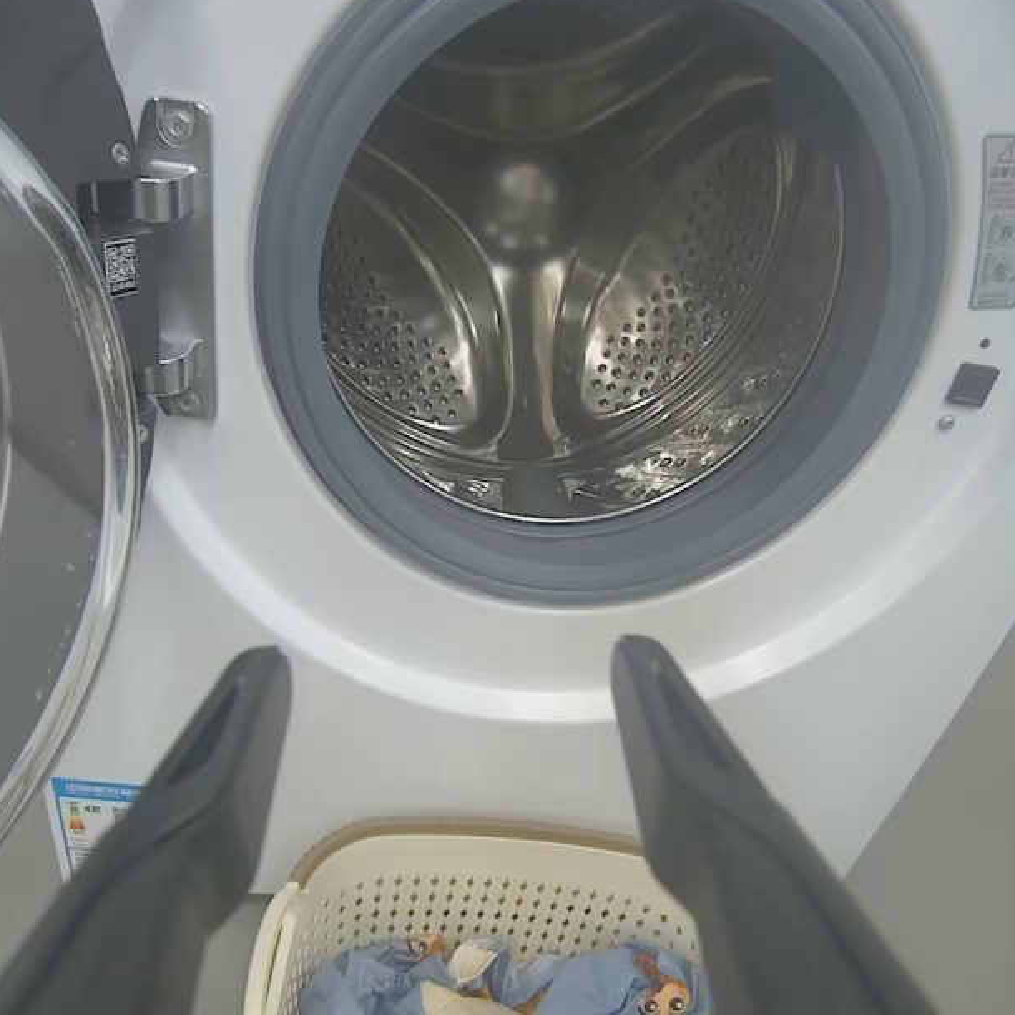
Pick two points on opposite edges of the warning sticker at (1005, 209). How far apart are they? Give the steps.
Actual span: about 7.9 cm
Edges: (997, 308), (1012, 134)
Span in pixels = sqrt((1012 - 997)^2 + (308 - 134)^2) = 175 px
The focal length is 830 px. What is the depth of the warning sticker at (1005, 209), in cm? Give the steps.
Distance = focal length * actual span / span in pixels = 830 * 7.9 / 175 = 37.5 cm
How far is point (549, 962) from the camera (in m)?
0.54
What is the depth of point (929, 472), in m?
0.45
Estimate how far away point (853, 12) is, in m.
0.32
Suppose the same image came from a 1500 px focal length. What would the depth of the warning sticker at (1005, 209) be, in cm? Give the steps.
Distance = focal length * actual span / span in pixels = 1500 * 7.9 / 175 = 67.7 cm
